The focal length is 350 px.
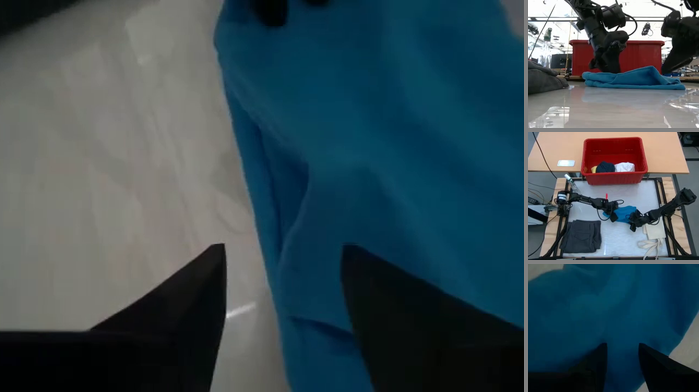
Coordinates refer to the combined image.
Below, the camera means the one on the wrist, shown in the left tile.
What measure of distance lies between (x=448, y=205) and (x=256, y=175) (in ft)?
0.279

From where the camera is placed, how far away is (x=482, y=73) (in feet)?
0.567

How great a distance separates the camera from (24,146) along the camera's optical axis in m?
0.198

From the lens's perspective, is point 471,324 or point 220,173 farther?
point 220,173

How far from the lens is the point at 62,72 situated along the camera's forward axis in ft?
0.712

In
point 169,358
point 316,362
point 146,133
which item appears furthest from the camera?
point 146,133

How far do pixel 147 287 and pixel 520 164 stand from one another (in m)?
0.174

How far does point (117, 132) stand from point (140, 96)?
2.6cm

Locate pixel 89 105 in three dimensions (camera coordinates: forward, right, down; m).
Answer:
(0.204, -0.101, -0.053)

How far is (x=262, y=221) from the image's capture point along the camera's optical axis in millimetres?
155

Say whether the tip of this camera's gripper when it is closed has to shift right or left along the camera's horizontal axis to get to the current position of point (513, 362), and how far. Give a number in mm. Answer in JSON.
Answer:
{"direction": "right", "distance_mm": 26}

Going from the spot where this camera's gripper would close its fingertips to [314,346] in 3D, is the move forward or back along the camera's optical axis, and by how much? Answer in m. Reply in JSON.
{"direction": "forward", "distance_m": 0.031}

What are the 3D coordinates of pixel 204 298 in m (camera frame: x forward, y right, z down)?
(0.074, -0.012, 0.022)

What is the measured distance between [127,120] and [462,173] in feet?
0.563

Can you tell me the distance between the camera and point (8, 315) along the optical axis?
0.528 feet

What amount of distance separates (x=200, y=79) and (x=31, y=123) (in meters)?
0.106

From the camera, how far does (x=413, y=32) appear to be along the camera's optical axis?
180 mm

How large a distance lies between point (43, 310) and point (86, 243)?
35 millimetres

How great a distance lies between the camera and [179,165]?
0.592ft

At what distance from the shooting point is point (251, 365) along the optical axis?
0.461 feet

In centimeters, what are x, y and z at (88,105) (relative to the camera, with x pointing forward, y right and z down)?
(20.4, -10.2, -5.3)

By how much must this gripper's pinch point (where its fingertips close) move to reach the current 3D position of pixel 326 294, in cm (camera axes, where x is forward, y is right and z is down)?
(3.4, 2.0, 2.1)

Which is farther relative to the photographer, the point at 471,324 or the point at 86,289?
the point at 86,289

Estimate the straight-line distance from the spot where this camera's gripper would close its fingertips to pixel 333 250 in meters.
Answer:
0.045

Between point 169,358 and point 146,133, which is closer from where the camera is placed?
point 169,358

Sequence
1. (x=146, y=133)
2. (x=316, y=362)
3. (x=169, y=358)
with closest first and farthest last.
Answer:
(x=169, y=358)
(x=316, y=362)
(x=146, y=133)

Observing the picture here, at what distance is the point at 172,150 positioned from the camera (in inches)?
7.27
